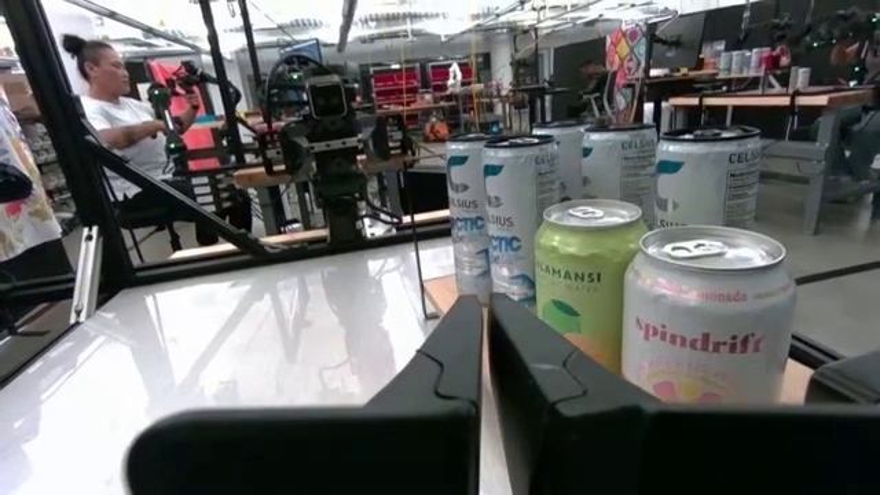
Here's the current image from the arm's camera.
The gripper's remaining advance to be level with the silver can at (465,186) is 29 centimeters.
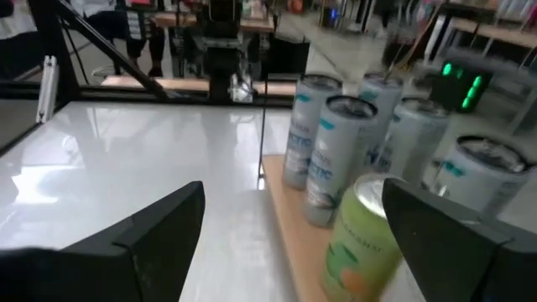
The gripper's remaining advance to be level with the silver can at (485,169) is 10 centimeters.
